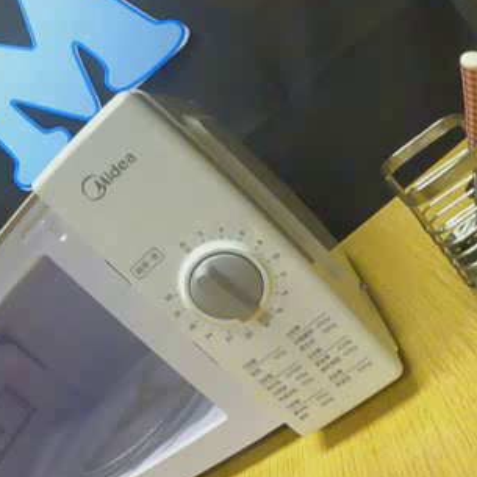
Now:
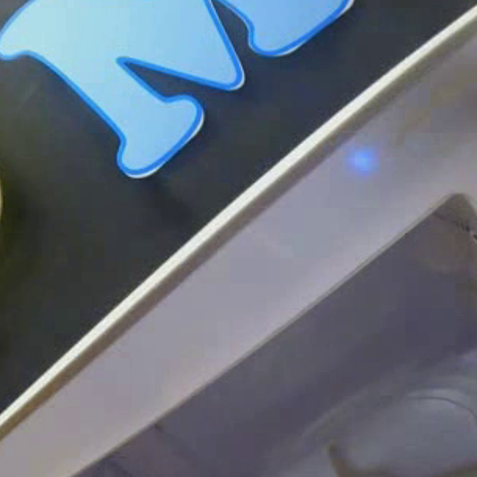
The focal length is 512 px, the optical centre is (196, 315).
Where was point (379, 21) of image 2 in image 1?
[212, 47]
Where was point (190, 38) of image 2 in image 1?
[61, 81]
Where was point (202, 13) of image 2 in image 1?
[70, 60]
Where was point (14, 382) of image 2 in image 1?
out of view
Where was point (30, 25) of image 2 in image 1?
out of view
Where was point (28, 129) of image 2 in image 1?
out of view
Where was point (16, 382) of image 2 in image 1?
out of view
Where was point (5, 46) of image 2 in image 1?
out of view
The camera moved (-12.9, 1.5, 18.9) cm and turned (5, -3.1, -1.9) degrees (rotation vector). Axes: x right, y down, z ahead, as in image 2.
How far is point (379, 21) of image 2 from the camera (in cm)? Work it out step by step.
In image 1: (212, 47)
Lens distortion: too large to triangulate
Estimated depth ~ 40.5 cm
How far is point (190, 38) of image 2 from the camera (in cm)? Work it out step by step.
In image 1: (61, 81)
Lens distortion: too large to triangulate
Estimated depth ~ 45.0 cm
